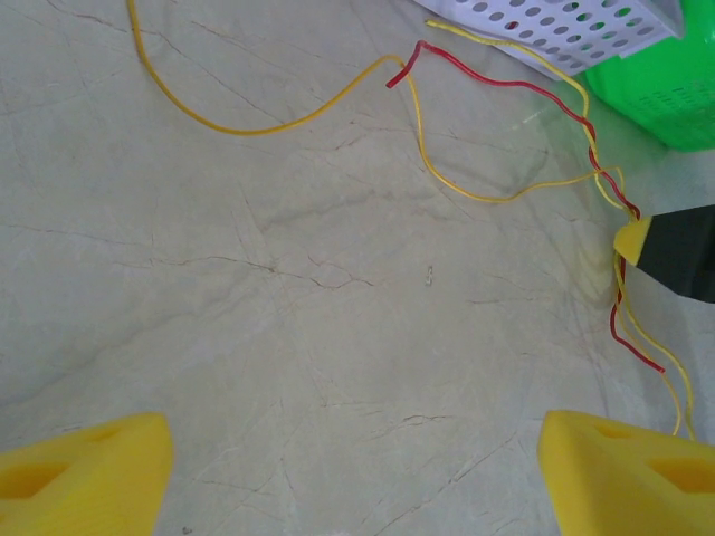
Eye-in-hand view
Based on this wrist cam shot, is the green basket located at column 661, row 86 left of where the TCP is now?

nope

Determine the left-right offset of the white basket located at column 579, row 34 from the fingertips. (in m) Number only. Count right as positive.

+0.146

Teleop check: in the wrist view, should I jog up or down to line up with the white basket located at column 579, row 34, and how far? (in m) Number only. Use signs: + is down.

-0.086

